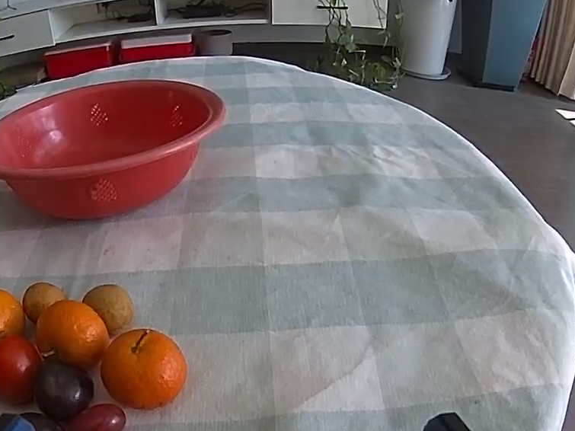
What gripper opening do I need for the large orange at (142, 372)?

About 3.9 centimeters across.

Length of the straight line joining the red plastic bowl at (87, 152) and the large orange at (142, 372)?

My estimate is 27.5 centimeters.

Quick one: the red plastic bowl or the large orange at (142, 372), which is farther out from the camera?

It would be the red plastic bowl.

